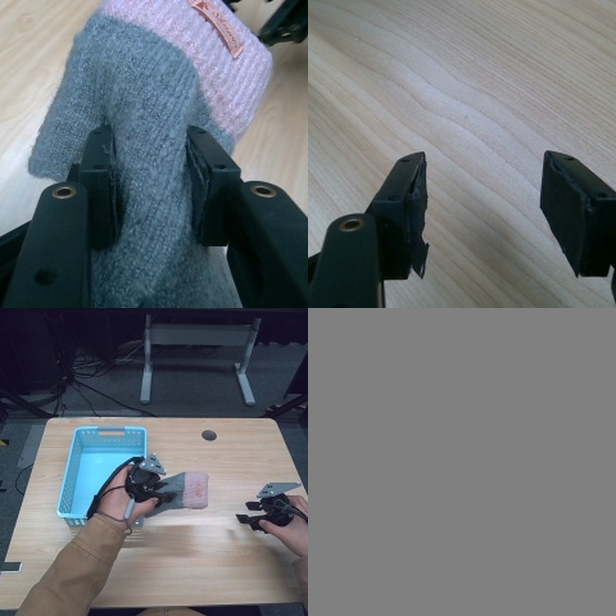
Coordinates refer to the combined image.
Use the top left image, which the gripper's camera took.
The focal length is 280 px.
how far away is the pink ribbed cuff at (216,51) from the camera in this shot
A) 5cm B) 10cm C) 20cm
B
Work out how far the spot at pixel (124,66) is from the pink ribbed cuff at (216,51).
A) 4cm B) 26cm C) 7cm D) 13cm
A
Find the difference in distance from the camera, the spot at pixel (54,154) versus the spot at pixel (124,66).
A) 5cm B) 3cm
B
